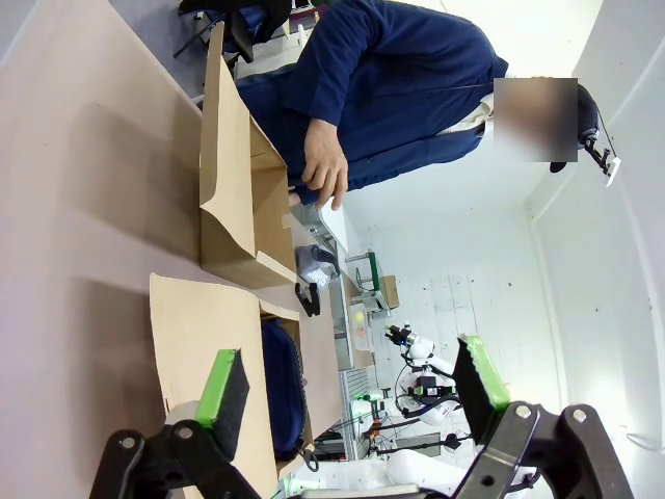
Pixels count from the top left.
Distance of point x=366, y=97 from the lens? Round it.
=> 0.8 m
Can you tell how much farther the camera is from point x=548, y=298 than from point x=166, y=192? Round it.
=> 3.1 m
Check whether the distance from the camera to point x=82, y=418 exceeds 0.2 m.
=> yep
